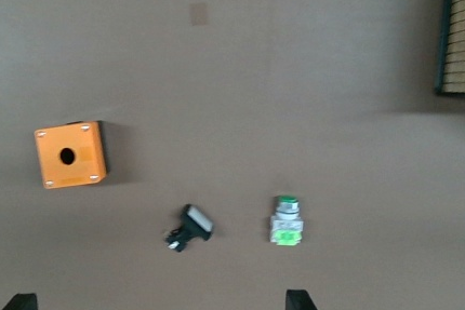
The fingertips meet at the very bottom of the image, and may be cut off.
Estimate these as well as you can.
displacement to the box @ (69,155), fingertip origin, gripper axes
A) right 14.4 centimeters, up 1.5 centimeters, forward 36.6 centimeters
B) left 14.4 centimeters, up 1.5 centimeters, forward 36.6 centimeters
B

